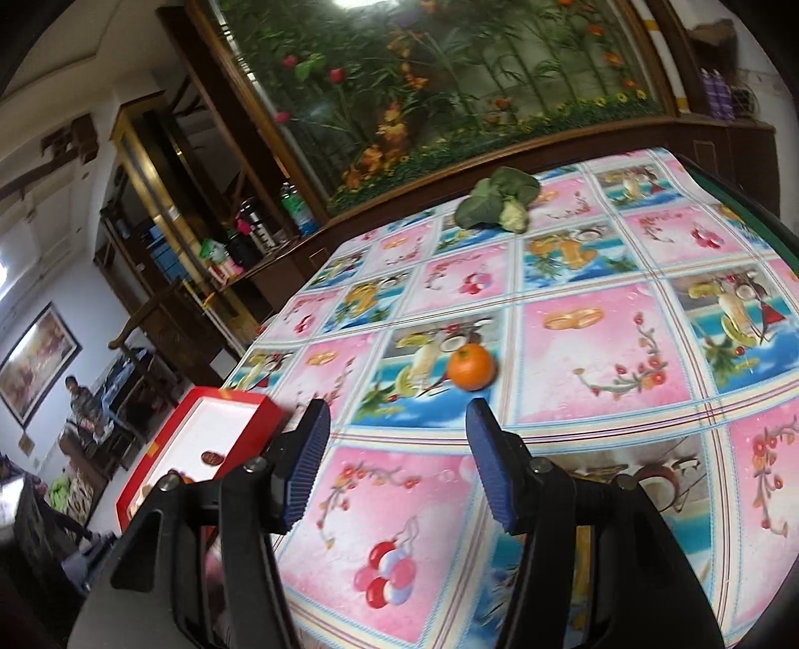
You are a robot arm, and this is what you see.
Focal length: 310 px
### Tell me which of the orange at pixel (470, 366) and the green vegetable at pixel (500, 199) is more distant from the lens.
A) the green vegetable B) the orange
A

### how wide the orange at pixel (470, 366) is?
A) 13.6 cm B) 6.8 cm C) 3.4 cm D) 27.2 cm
C

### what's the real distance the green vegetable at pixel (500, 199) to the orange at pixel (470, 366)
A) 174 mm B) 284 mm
B

